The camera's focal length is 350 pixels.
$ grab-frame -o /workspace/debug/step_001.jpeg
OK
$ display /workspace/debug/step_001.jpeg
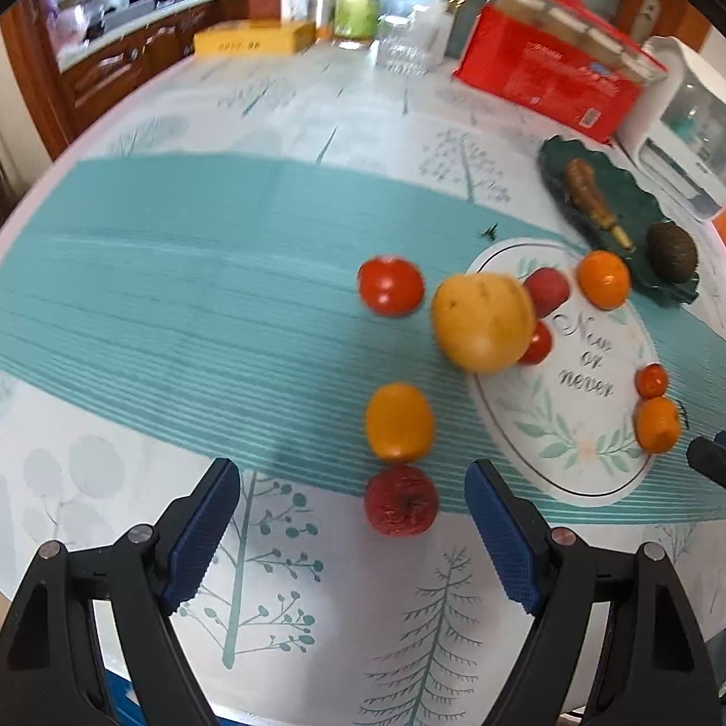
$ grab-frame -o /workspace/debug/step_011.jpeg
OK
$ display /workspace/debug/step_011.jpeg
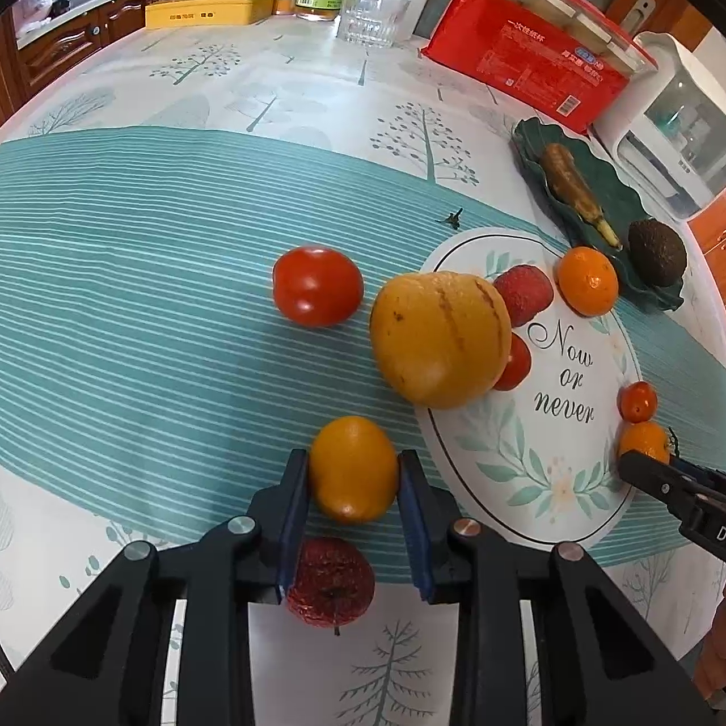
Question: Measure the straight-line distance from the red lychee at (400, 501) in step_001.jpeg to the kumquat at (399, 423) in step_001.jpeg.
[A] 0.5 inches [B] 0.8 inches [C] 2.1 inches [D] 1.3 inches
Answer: [D] 1.3 inches

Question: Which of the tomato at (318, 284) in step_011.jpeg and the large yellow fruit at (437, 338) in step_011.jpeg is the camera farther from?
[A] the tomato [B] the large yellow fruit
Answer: [A] the tomato

